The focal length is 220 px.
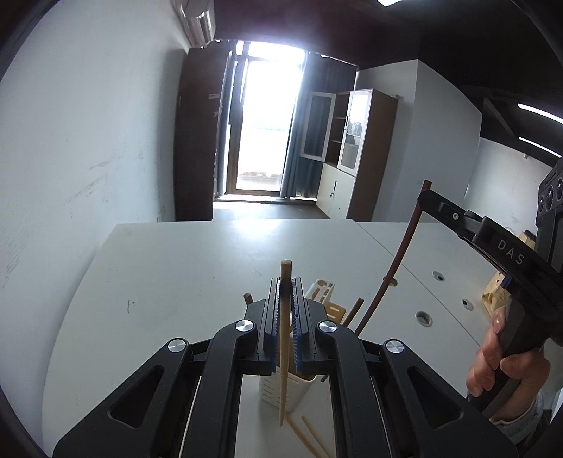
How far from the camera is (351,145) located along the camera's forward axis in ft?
7.70

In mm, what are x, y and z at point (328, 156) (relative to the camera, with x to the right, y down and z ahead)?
(603, -1067, 2889)

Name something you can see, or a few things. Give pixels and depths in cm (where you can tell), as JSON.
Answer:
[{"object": "cream utensil holder", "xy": [271, 388], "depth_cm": 27.5}, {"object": "white table", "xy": [176, 282], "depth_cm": 54.1}, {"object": "light wooden chopstick", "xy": [283, 370]}, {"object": "paper bag", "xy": [498, 292]}]

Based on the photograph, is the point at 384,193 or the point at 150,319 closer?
the point at 150,319

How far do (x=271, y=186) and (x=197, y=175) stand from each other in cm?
154.7

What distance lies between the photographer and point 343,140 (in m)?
2.48

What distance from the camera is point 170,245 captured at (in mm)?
689

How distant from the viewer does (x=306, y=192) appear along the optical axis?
3339 millimetres

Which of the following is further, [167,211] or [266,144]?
[266,144]

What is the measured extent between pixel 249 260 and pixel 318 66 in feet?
10.33

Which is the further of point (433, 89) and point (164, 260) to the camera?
point (433, 89)

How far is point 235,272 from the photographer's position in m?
0.62

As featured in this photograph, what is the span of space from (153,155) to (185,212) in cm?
98.1

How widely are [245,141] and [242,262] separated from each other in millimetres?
2782

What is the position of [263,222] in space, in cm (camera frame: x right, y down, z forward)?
(-9.4, -4.7, 94.5)

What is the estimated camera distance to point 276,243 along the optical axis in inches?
31.61

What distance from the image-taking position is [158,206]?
5.040 ft

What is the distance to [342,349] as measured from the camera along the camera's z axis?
6.8 centimetres
